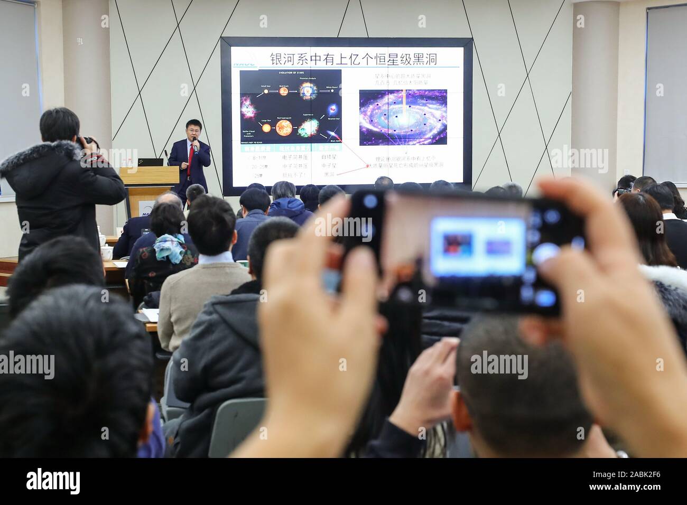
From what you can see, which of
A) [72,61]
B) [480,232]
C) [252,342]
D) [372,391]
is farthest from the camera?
[72,61]

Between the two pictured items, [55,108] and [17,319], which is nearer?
[17,319]

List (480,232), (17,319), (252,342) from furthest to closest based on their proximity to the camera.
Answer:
1. (252,342)
2. (17,319)
3. (480,232)

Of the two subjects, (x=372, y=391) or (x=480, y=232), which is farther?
(x=372, y=391)

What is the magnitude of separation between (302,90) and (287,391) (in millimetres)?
8083

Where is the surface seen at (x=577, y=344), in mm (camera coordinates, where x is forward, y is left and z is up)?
(447, -150, -59)

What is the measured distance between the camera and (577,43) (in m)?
9.03

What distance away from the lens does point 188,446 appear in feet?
6.86

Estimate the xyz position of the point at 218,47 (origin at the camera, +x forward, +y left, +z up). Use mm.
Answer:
(8227, 1477, 2426)

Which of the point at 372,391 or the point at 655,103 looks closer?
the point at 372,391

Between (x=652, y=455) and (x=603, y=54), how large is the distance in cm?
941

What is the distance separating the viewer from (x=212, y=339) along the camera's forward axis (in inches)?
80.7

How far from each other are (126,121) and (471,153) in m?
4.21

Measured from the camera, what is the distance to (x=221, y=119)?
8.30 metres

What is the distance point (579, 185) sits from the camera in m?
0.48

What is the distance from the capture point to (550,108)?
29.5 feet

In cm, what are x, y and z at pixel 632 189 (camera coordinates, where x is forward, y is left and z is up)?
(497, -206, 45)

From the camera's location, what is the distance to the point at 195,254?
149 inches

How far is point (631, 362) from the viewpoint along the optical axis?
438mm

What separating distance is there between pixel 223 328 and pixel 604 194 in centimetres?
168

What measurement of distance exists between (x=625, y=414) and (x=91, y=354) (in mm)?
630

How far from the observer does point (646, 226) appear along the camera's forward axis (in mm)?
2457

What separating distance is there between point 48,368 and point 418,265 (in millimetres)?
507
